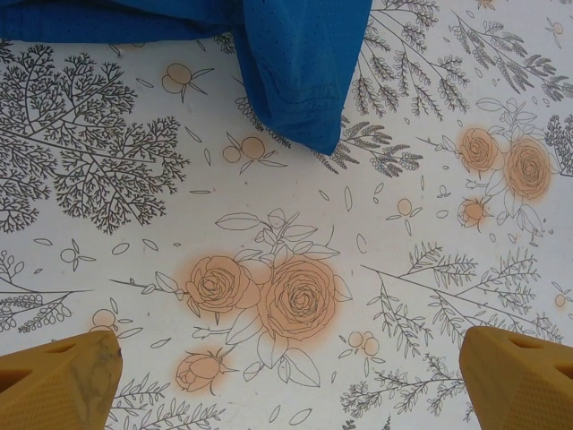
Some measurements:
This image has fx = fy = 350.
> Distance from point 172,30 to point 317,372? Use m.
0.17m
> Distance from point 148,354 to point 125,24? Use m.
0.14m
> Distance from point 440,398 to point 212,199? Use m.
0.17m
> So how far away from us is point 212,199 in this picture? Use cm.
16cm
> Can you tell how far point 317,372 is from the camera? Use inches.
7in
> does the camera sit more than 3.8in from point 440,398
Yes
